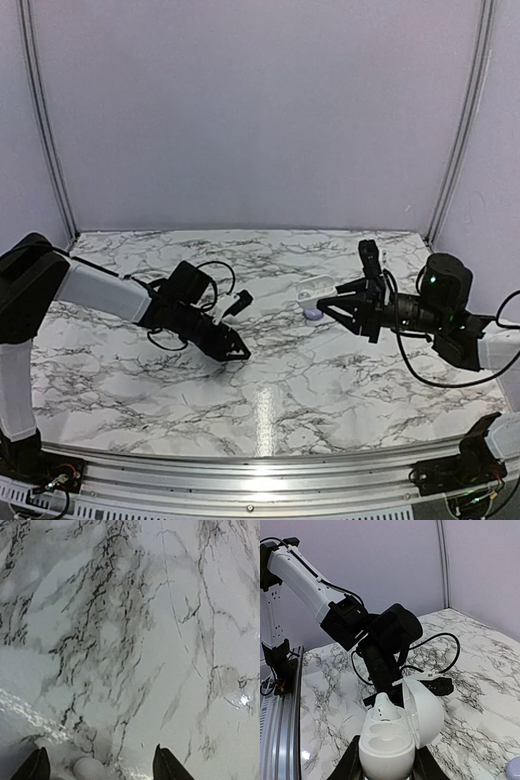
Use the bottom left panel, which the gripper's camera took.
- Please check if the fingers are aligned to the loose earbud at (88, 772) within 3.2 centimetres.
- Yes
